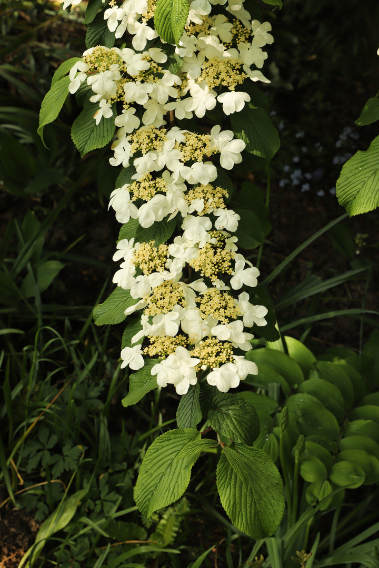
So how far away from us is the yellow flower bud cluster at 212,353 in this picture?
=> about 47.0 cm
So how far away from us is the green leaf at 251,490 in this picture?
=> about 44.8 cm
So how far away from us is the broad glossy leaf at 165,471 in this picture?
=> about 47.1 cm
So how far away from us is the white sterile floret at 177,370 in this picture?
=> about 46.3 cm
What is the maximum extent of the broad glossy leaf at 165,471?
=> about 8.0 cm
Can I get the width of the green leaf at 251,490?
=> about 4.9 cm
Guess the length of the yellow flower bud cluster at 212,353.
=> about 3.4 cm
